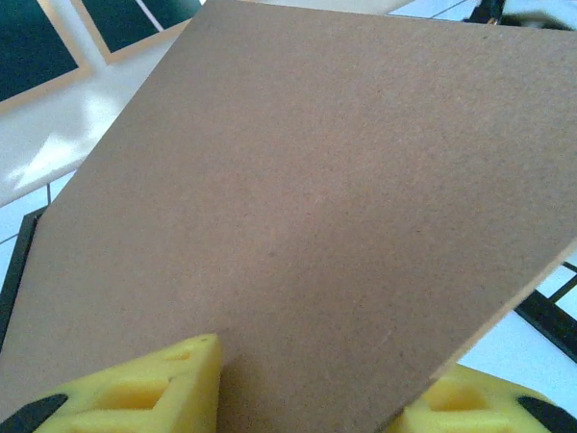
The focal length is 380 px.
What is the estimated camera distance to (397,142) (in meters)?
0.099

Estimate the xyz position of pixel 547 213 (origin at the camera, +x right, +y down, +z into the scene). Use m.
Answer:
(0.046, -0.001, 0.067)

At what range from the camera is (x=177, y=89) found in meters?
0.247

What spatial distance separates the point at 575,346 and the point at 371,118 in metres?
0.163

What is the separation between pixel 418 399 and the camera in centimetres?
6.4

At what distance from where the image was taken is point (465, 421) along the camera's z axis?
0.192ft

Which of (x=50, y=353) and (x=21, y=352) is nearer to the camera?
(x=50, y=353)

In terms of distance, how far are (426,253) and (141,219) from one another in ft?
0.493

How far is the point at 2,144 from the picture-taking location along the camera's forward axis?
1.530 feet

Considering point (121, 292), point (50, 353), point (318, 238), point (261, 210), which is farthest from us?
point (50, 353)

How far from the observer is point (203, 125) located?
0.190 m

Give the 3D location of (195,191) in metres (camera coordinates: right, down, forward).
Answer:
(-0.039, -0.011, 0.161)

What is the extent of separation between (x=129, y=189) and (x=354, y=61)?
15.3cm

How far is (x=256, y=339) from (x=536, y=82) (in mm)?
87

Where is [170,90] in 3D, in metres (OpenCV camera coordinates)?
(-0.080, -0.085, 0.257)

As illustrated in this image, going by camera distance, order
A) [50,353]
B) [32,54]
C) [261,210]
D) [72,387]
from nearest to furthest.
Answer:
[72,387] → [261,210] → [50,353] → [32,54]

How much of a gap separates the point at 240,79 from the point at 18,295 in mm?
266

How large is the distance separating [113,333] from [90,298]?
0.045 metres

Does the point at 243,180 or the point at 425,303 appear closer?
the point at 425,303

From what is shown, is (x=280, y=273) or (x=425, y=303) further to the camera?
(x=280, y=273)

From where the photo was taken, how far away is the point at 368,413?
0.069 m

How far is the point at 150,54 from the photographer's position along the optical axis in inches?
19.91

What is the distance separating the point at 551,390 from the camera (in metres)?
0.175
